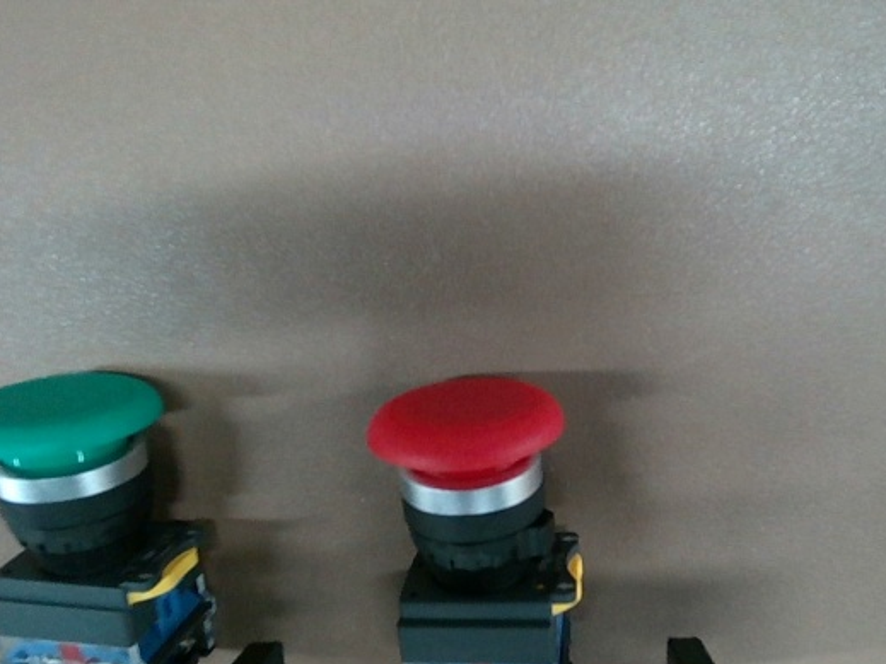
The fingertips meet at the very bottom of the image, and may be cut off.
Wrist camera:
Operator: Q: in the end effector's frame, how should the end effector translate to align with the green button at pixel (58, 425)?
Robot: It needs 8 cm left and 6 cm up.
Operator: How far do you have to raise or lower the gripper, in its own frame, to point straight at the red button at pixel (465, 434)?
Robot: Estimate: 6 cm up.
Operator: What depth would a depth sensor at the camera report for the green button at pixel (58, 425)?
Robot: It's about 13 cm away.
